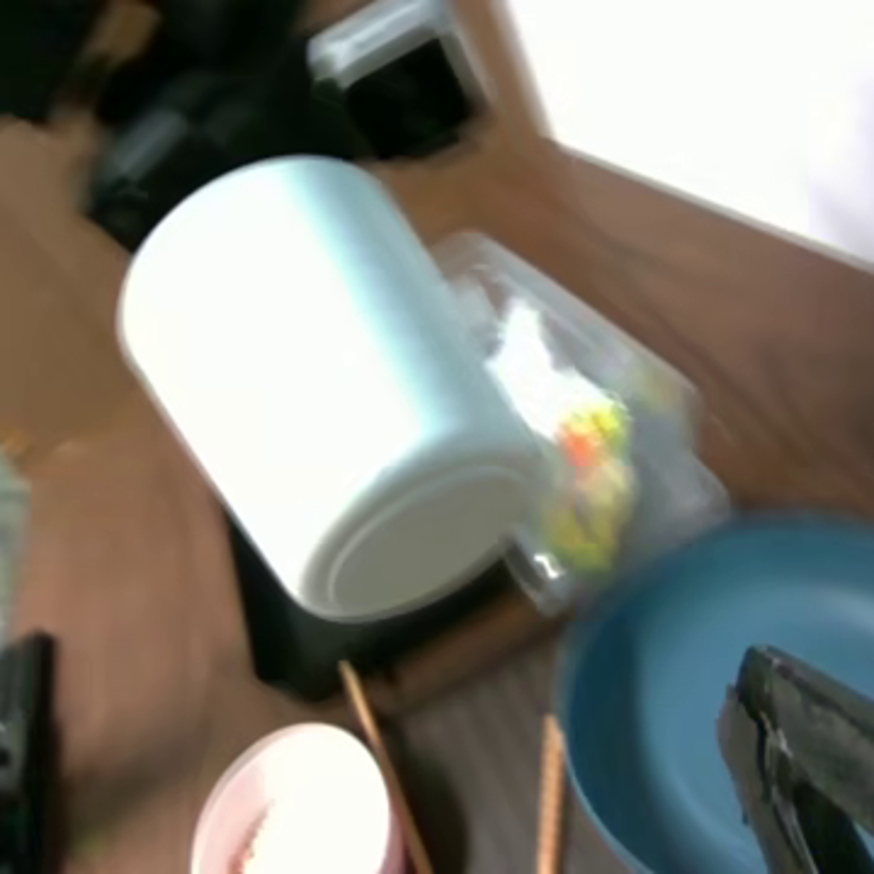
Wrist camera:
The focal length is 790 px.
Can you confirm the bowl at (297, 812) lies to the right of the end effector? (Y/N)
N
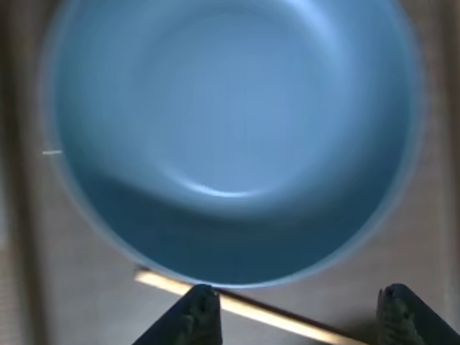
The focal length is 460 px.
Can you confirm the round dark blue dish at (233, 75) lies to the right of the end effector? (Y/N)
N
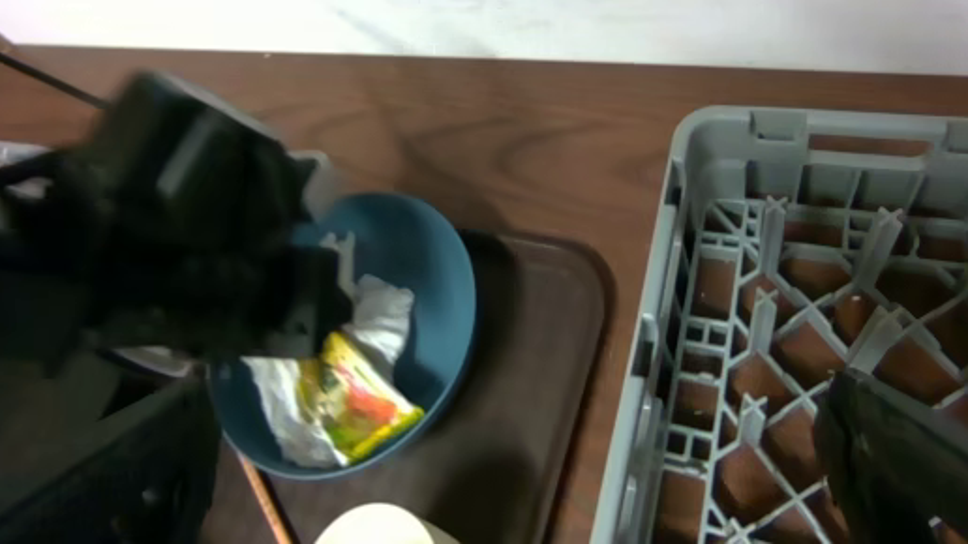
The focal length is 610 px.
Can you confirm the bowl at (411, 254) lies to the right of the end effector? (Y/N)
N
